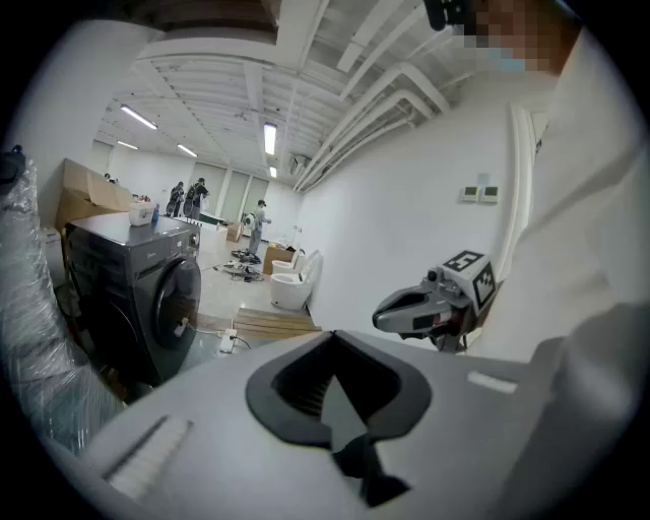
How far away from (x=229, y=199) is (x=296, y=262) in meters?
3.772

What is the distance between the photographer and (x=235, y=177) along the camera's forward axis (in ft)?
14.565

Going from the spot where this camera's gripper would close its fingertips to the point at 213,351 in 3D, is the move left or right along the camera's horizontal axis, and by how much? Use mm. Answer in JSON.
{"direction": "left", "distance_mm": 840}

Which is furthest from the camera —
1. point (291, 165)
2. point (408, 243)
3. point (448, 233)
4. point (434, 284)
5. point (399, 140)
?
point (291, 165)

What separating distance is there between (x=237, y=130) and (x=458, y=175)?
3.979 meters

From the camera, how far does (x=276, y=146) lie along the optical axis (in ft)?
9.705

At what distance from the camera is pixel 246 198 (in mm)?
4733

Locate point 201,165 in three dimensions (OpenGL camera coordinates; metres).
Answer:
(-4.412, 3.229, -3.929)

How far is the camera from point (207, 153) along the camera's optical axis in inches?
140.48

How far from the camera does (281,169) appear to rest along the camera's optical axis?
4.320m

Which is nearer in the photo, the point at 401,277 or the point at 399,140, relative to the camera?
the point at 401,277

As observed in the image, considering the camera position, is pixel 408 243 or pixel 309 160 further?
pixel 309 160

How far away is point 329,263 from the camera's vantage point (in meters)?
2.218

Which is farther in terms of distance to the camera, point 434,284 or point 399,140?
point 399,140

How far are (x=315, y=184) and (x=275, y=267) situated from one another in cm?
271.0

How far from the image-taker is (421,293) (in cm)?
22.8

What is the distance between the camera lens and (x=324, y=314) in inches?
77.79

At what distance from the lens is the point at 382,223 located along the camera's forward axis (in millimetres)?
1360

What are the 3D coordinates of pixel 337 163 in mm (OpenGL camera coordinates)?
(164, 1681, -2462)

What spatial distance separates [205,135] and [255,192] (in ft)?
7.900

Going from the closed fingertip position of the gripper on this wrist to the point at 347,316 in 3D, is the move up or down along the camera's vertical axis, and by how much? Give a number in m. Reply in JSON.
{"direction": "down", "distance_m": 0.557}

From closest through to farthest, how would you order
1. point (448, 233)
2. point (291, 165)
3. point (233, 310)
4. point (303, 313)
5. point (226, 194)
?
point (448, 233) → point (233, 310) → point (303, 313) → point (291, 165) → point (226, 194)

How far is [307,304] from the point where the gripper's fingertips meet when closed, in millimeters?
2613

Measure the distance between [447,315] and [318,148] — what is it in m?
3.466

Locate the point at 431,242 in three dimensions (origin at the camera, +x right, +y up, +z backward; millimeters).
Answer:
(666, 100, -884)

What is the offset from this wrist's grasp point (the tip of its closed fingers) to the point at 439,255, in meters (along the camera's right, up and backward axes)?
(0.671, 0.066, -0.710)

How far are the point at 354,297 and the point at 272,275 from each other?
1.398 m
